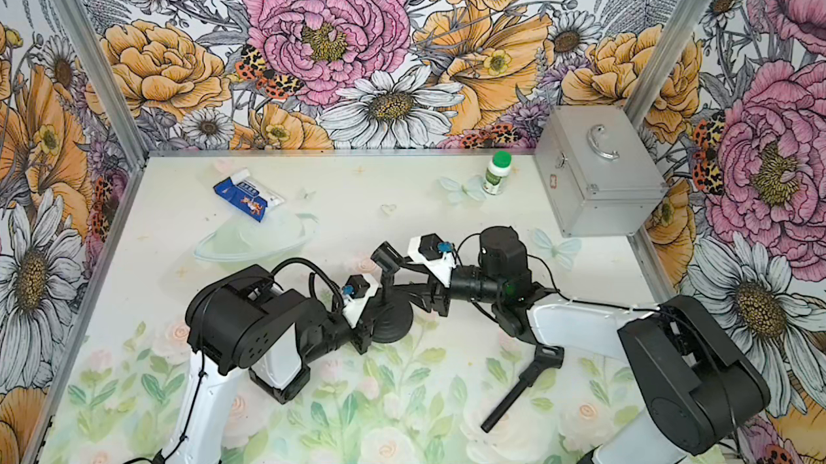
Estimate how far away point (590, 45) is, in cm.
105.3
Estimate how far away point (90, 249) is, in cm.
106.5
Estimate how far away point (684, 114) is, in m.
1.014
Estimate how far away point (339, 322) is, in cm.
85.6
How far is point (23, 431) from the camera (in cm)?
85.1
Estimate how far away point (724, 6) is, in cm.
89.9
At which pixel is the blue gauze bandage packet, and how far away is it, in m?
(256, 200), 1.097 m
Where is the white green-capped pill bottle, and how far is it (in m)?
(499, 166), 1.096 m
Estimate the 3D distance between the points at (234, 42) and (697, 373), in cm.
94.7
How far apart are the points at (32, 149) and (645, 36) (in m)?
1.204
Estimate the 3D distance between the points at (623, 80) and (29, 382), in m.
1.331
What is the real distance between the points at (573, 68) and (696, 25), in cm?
23.0
